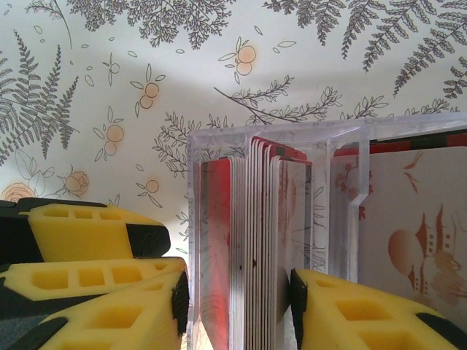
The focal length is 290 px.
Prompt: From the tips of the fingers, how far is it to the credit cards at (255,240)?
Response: 0.8 in.

